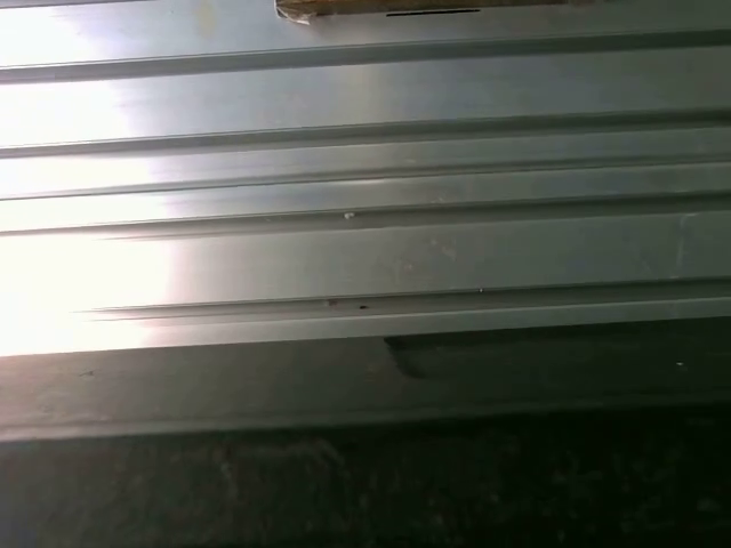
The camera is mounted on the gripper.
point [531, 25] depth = 21.4 cm
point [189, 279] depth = 21.2 cm
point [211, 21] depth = 21.6 cm
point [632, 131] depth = 21.2 cm
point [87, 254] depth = 21.2 cm
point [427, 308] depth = 21.2 cm
